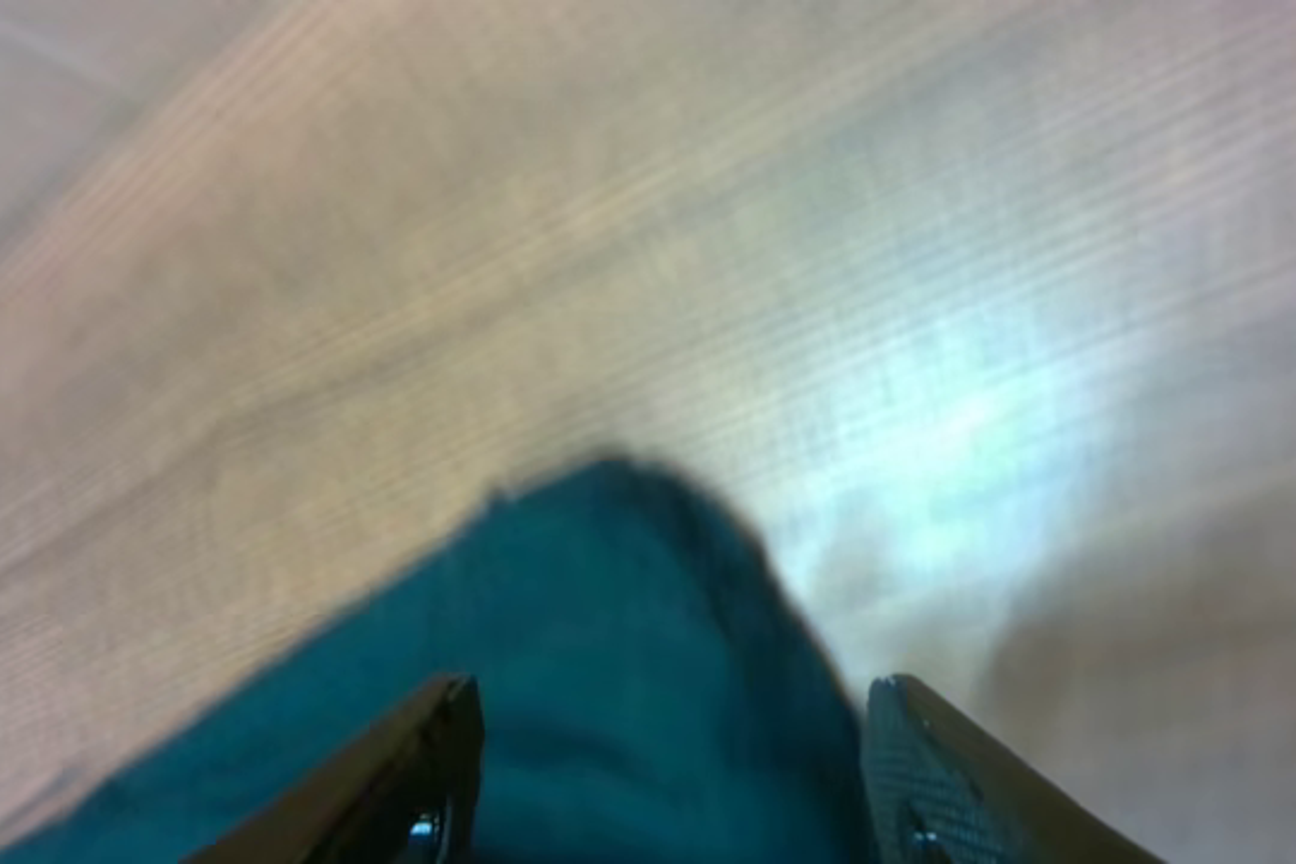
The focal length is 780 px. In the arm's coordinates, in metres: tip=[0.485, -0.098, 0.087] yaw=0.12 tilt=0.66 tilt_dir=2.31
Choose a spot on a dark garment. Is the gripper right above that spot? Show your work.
Dark garment: at (673, 728)
Going straight down, the gripper lands at: (840, 614)
Gap right in the picture ≈ -0.042 m
Gap up in the picture ≈ -0.030 m
Picture right, in the arm's axes = (cos(yaw), sin(yaw)) = (cos(0.12), sin(0.12)) = (0.993, 0.120)
Picture up, in the arm's axes = (-sin(yaw), cos(yaw)) = (-0.120, 0.993)
Move = gap right · picture right + gap up · picture up = -0.042 · (0.993, 0.120) + (-0.030) · (-0.120, 0.993) = (-0.038, -0.035) m
Target = tip + move = (0.485, -0.098) + (-0.038, -0.035) = (0.447, -0.133) m
Distance to move = √((-0.038)² + (-0.035)²) = 0.052 m
Lined up (within 0.02 m)? 0.052 ≥ 0.02, so no
